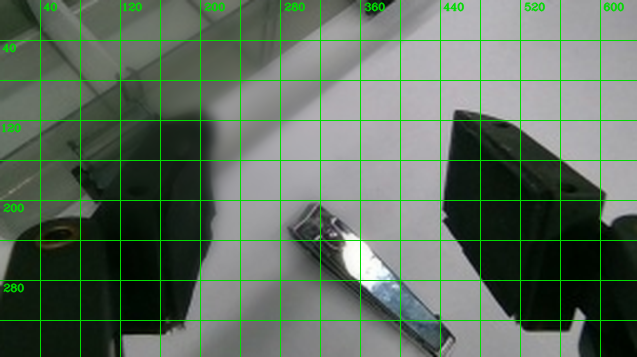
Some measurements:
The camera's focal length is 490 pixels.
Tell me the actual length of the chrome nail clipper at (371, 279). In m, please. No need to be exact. 0.06
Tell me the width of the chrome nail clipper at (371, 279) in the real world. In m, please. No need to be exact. 0.01
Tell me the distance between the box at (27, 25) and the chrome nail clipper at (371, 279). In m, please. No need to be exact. 0.14
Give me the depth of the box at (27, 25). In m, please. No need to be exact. 0.17
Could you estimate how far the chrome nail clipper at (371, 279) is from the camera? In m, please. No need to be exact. 0.14
